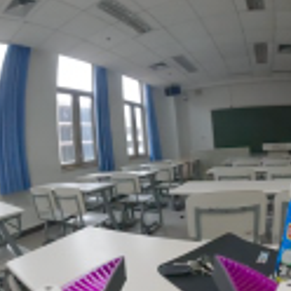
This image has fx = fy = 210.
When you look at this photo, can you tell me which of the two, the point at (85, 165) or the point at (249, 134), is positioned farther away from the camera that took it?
The point at (249, 134).
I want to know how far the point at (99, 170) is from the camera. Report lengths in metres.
Around 4.33 meters.
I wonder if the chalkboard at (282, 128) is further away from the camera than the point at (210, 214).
Yes.
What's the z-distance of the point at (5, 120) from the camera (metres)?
Around 2.46 meters.
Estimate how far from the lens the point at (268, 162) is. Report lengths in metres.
Around 2.67 meters.
